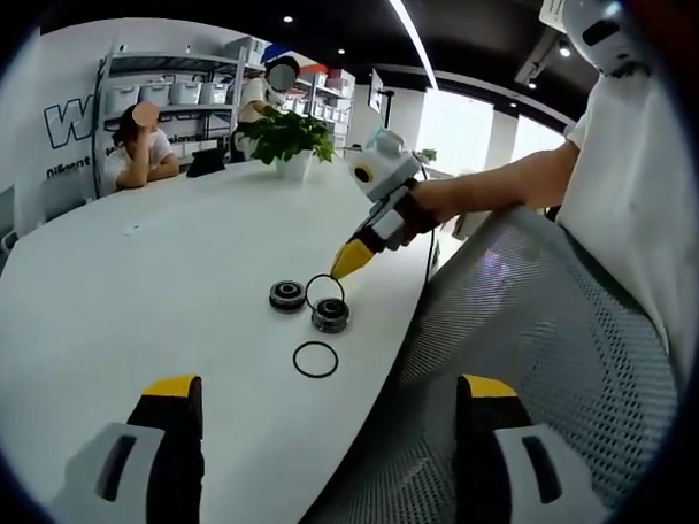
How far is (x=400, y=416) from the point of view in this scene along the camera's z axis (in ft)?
0.60

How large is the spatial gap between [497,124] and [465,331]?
6.29 m

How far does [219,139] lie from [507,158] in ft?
19.10

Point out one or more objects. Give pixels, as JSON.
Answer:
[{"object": "thin black rubber ring", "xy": [324, 290]}]

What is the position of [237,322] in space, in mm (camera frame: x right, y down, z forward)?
(-123, 66, 241)

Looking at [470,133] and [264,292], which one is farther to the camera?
[470,133]

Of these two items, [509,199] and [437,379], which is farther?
[509,199]

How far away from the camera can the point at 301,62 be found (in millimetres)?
3305

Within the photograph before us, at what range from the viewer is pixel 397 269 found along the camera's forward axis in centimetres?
40.4

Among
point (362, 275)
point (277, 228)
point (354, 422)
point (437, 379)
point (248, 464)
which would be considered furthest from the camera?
point (277, 228)

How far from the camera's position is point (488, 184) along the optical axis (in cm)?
27.9

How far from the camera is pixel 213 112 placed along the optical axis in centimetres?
213.9

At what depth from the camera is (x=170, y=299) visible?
245 mm

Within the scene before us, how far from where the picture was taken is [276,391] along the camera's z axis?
181 millimetres

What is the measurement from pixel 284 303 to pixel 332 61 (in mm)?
5515

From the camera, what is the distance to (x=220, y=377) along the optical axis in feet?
0.58

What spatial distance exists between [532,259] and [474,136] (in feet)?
19.69

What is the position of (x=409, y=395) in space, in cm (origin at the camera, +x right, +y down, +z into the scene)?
(5.9, 12.6, 20.0)
